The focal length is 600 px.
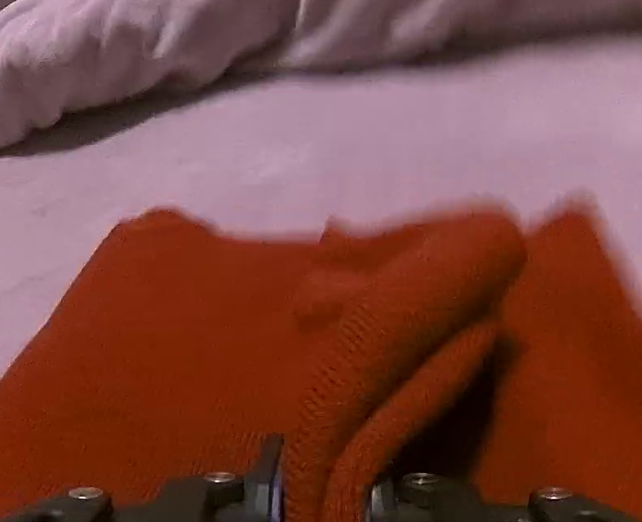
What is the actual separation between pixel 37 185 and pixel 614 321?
1.466ft

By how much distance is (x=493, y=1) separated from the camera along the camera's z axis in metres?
0.398

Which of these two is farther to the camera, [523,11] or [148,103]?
[148,103]

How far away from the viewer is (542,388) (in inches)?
6.20

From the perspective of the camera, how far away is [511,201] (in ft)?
0.947

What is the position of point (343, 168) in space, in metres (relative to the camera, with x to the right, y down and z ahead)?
(0.013, -0.054, 0.350)

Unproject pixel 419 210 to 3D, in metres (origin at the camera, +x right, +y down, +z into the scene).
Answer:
(0.049, -0.026, 0.303)

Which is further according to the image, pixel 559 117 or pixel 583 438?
pixel 559 117

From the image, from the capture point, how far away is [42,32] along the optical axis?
1.550ft

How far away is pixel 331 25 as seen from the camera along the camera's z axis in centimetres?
43.4

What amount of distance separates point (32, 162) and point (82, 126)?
0.198 ft

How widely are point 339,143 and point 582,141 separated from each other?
0.480 feet

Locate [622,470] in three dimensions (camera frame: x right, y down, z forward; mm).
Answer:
(77, 52, 134)

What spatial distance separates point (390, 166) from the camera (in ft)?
1.113

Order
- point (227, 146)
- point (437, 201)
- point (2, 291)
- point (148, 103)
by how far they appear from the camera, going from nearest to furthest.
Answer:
point (437, 201) → point (2, 291) → point (227, 146) → point (148, 103)

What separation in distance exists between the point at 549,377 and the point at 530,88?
266 mm

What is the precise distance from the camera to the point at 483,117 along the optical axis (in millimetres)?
358

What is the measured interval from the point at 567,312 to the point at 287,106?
307mm

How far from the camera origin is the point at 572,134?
320 mm

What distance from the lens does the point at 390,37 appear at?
42.9cm

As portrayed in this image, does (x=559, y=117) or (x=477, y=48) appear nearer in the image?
(x=559, y=117)

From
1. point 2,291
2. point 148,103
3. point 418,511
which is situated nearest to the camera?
point 418,511
